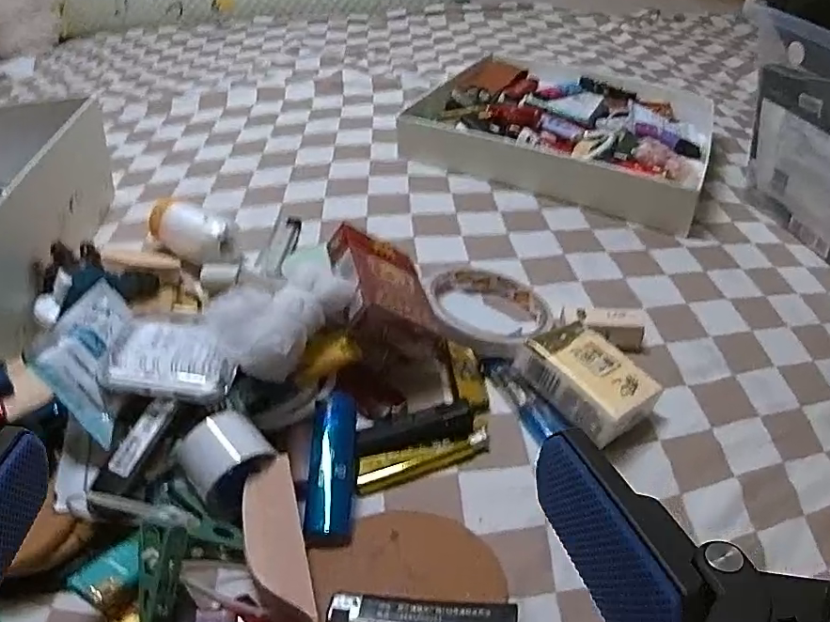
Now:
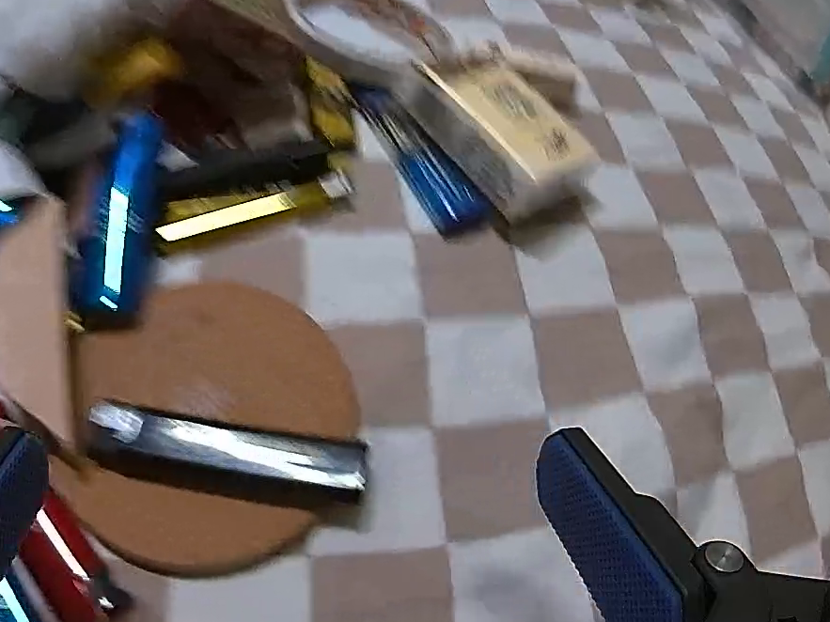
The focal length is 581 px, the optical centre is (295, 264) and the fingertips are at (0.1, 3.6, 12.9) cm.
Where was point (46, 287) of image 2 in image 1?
[293, 520]
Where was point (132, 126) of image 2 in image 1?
[332, 403]
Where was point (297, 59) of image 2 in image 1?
[438, 340]
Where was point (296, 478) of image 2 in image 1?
out of view
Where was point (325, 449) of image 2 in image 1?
[487, 611]
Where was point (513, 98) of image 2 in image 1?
[597, 355]
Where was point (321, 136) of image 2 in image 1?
[461, 399]
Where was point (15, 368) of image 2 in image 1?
[272, 574]
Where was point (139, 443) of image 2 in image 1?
[358, 617]
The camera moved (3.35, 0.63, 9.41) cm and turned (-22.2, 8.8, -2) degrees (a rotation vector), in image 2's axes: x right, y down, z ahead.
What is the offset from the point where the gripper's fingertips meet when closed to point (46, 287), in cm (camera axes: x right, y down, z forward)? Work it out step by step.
Same point in image 1: (293, 520)
Lens distortion: too large to triangulate
Depth ≈ 17.2 cm
Right of the camera ≈ -7.9 cm
Down from the camera ≈ 0.7 cm
From the fingertips = (right, down, depth) − fingertips = (-7.9, 0.7, 17.2) − (0.1, 3.6, 12.9) = (-8.0, -2.9, 4.3) cm
Between the fingers? no
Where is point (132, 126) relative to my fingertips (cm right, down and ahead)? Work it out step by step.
Same point in image 1: (332, 403)
Lens distortion: too large to triangulate
Depth ≈ 21.5 cm
Right of the camera ≈ -6.4 cm
Down from the camera ≈ -5.4 cm
From the fingertips = (right, down, depth) − fingertips = (-6.4, -5.4, 21.5) − (0.1, 3.6, 12.9) = (-6.5, -9.0, 8.6) cm
Between the fingers? no
